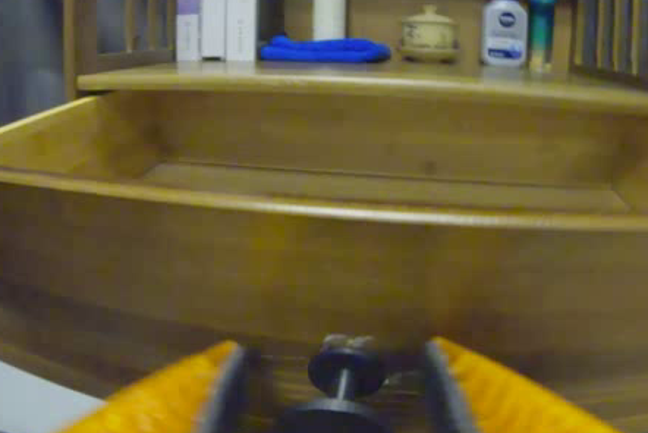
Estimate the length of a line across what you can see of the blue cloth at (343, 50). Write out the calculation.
Real size ≈ 14.7 cm
Edge pixels: (261, 47), (389, 52)
Size in the image = √((389 - 261)² + (52 - 47)²) = 128 px
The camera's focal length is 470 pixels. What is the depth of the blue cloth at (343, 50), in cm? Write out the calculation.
Depth = focal length × real size / size in the image = 470 × 14.7 / 128 = 54.0 cm
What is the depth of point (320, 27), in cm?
60.9
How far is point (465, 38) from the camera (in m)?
0.641
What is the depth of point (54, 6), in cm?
93.4
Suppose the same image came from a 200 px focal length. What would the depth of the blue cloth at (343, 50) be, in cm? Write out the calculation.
Depth = focal length × real size / size in the image = 200 × 14.7 / 128 = 23.0 cm
